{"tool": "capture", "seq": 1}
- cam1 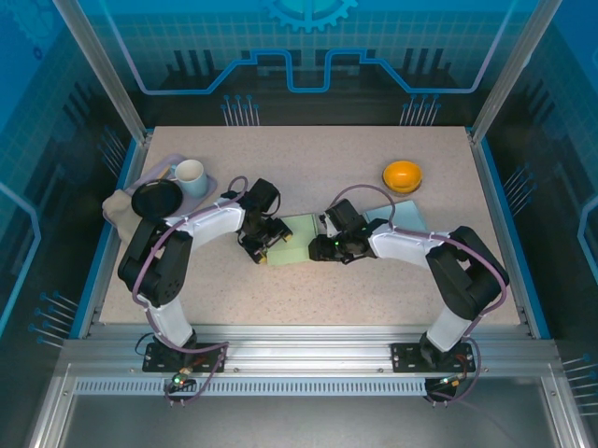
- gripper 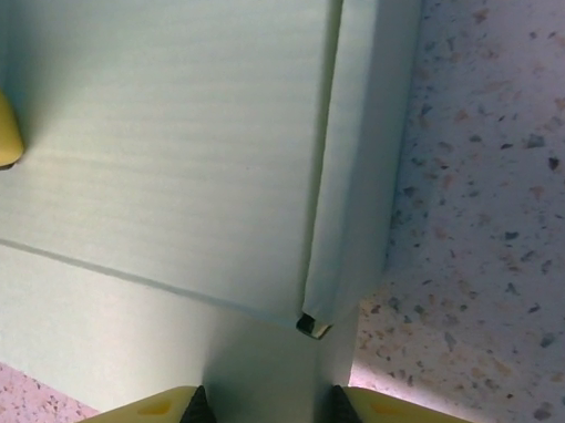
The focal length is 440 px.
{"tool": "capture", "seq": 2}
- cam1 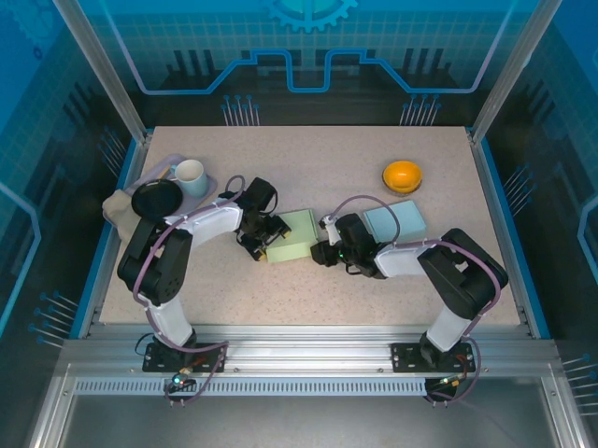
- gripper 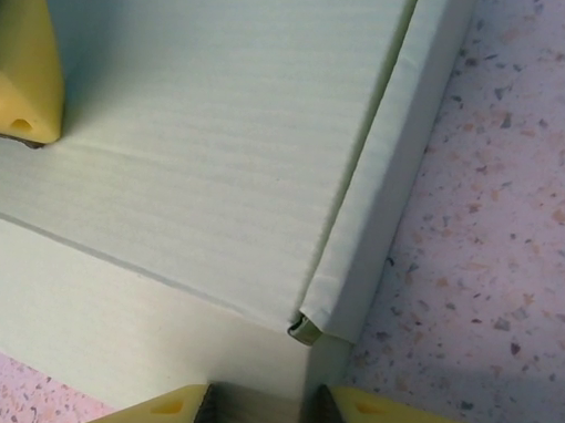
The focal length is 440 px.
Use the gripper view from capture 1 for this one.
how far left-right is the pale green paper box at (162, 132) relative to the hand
Left 2.2 centimeters.
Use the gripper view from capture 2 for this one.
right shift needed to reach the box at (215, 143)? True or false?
False.
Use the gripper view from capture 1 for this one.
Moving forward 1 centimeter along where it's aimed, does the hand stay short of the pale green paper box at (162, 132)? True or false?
True.
